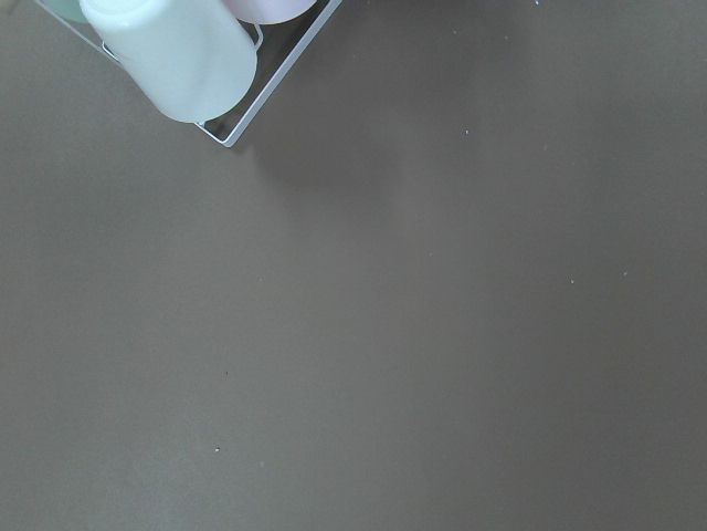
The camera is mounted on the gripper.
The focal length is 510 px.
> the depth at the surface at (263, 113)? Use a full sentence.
Seen from the camera, the surface at (263, 113) lies at a depth of 41.1 centimeters.
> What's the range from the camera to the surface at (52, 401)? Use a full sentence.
From the lens, the surface at (52, 401) is about 42.5 centimeters away.
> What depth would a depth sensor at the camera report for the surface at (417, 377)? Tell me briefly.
The scene depth at the surface at (417, 377) is 39.9 centimeters.
